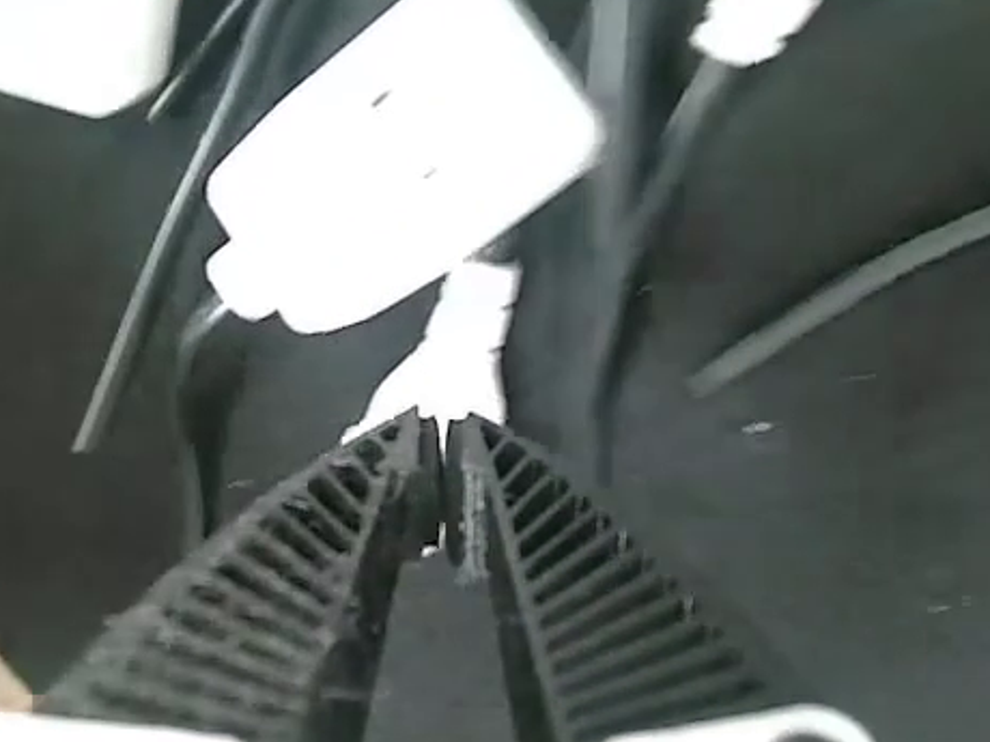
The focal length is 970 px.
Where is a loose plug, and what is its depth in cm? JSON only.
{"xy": [453, 360], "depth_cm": 15.6}
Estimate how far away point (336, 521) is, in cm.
10.6
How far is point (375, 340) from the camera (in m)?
0.158
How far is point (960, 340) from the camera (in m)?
0.153
